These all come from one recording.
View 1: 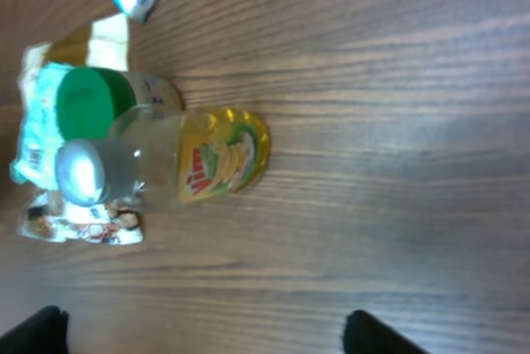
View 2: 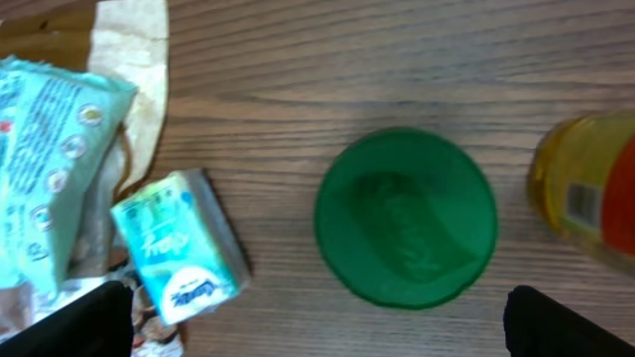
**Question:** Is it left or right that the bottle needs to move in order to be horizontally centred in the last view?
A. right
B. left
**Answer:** B

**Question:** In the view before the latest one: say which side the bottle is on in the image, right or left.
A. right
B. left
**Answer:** B

